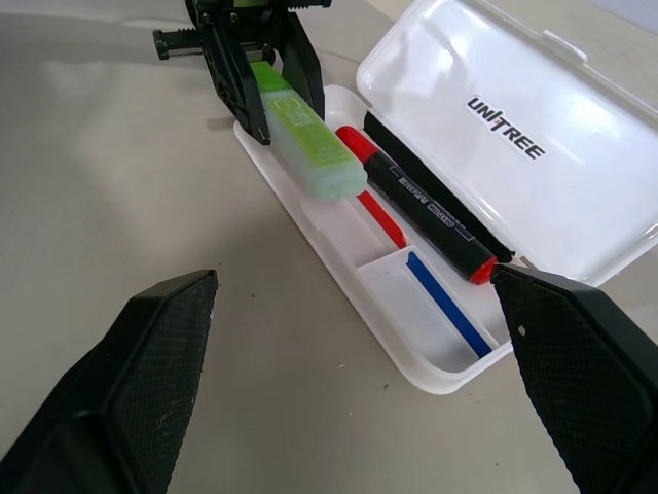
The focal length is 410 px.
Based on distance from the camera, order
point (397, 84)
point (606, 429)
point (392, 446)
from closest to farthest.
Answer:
point (606, 429)
point (392, 446)
point (397, 84)

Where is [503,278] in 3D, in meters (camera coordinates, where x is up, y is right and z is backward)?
(-0.008, 0.043, -0.097)

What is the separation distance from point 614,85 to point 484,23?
0.080 meters

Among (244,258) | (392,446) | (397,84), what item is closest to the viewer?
(392,446)

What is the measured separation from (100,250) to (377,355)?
14.1 cm

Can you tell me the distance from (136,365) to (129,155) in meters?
0.204

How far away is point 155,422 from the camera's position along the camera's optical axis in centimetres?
6.7

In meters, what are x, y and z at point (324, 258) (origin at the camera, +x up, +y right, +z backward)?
(-0.007, 0.000, -0.208)

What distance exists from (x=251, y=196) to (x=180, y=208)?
3.9cm

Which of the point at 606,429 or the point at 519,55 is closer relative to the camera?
the point at 606,429

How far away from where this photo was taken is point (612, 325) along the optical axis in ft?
0.217

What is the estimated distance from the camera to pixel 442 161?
9.79 inches

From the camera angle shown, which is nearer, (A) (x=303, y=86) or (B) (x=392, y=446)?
(B) (x=392, y=446)

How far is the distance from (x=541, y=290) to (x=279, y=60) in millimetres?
250

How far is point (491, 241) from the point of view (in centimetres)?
21.9

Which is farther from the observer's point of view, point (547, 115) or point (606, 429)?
point (547, 115)

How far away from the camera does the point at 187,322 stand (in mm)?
83

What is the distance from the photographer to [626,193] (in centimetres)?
19.8

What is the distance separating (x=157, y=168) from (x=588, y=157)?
23.3 cm

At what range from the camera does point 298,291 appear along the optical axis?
19.8 cm

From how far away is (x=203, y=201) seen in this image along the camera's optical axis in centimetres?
22.2

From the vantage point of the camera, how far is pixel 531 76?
222 mm

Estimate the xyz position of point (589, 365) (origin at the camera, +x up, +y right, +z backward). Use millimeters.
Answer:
(-20, 44, -67)
